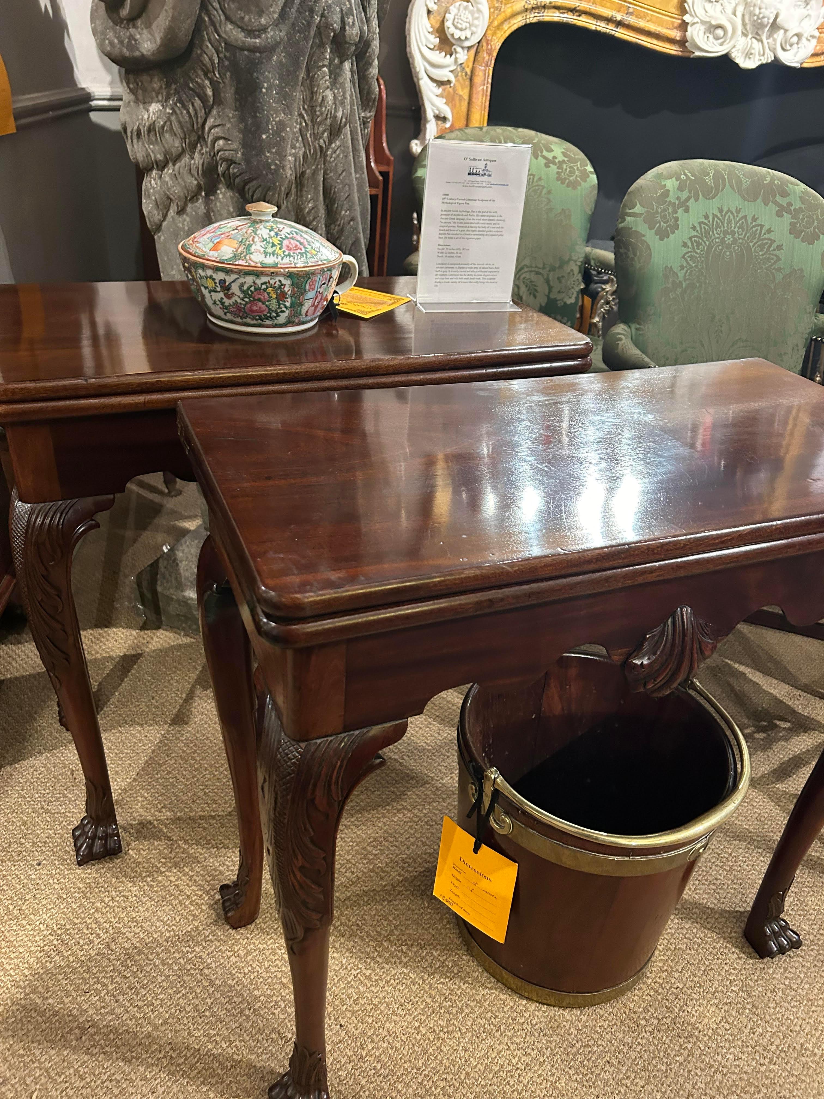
Taking its longest dimension, the tureen lid at (260, 242) measures about 0.2 m.
In camera coordinates, the famille rose tureen at (264, 272) has a depth of 1.5 m.
Taking its longest dimension, the printed information card at (471, 224) measures about 0.3 m.
